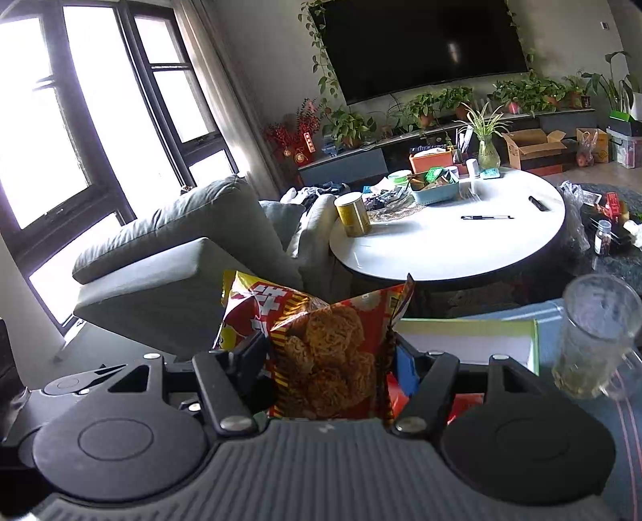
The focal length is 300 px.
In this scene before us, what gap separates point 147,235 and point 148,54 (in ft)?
6.170

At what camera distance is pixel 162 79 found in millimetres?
1558

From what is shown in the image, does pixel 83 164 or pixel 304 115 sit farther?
pixel 304 115

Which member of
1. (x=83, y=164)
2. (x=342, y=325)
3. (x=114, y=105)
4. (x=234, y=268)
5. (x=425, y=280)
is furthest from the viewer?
(x=114, y=105)

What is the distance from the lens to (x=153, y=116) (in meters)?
1.478

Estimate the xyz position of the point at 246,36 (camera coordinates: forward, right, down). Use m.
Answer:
(1.888, -0.648, -1.936)

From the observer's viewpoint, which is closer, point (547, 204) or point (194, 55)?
point (547, 204)

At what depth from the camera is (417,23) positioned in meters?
1.616

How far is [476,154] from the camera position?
1.049 meters

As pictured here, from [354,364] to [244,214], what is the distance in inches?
18.77

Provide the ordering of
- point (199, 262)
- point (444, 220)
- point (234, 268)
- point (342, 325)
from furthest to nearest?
point (444, 220) → point (234, 268) → point (199, 262) → point (342, 325)

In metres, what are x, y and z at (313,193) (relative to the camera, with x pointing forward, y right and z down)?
(1.305, -0.046, -0.327)

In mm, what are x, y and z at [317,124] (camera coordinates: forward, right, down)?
(2125, -42, -1107)

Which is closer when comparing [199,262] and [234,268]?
[199,262]

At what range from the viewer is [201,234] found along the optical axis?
1.725 ft

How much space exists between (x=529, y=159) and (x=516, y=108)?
0.553 meters

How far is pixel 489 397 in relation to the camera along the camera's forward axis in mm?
62

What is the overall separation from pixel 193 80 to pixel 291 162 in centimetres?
107.4

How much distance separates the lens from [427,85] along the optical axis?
6.265 ft

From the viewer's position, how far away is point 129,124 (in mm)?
1326

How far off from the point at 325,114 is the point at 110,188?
166.0cm

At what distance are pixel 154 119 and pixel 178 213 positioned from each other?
1.492 meters

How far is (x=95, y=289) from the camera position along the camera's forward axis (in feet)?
1.850
